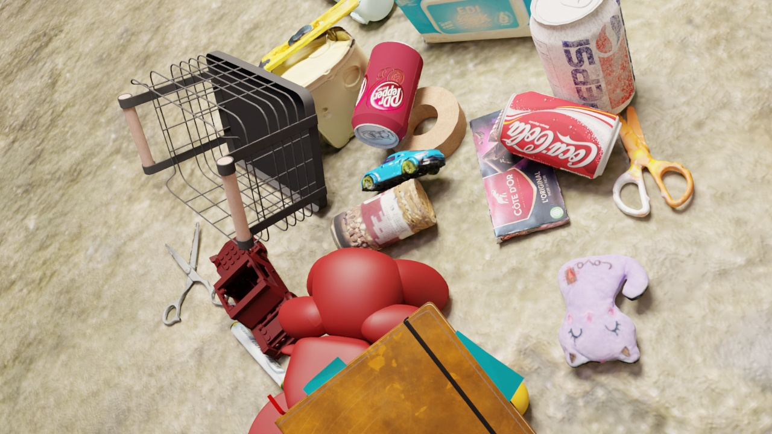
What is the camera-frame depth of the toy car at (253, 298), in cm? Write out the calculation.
Opposite edges: (225, 243), (289, 344)
True size parallel to the image plane ≈ 14.1 cm
Size in pixels = √((289 − 225)² + (344 − 243)²) = 120 px
Focal length ≈ 550 px
Depth = focal length × true size / size in pixels = 550 × 14.1 / 120 = 64.6 cm
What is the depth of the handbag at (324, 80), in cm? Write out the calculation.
Opposite edges: (291, 55), (353, 136)
True size parallel to the image plane ≈ 12.6 cm
Size in pixels = √((353 − 291)² + (136 − 55)²) = 102 px
Depth = focal length × true size / size in pixels = 550 × 12.6 / 102 = 67.9 cm
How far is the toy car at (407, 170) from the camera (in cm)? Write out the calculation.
Opposite edges: (361, 182), (444, 155)
True size parallel to the image plane ≈ 9.8 cm
Size in pixels = √((444 − 361)² + (182 − 155)²) = 87 px
Depth = focal length × true size / size in pixels = 550 × 9.8 / 87 = 62.0 cm
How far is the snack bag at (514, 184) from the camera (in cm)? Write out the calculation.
Opposite edges: (496, 111), (530, 233)
True size parallel to the image plane ≈ 13.4 cm
Size in pixels = √((530 − 496)² + (233 − 111)²) = 127 px
Depth = focal length × true size / size in pixels = 550 × 13.4 / 127 = 58.0 cm
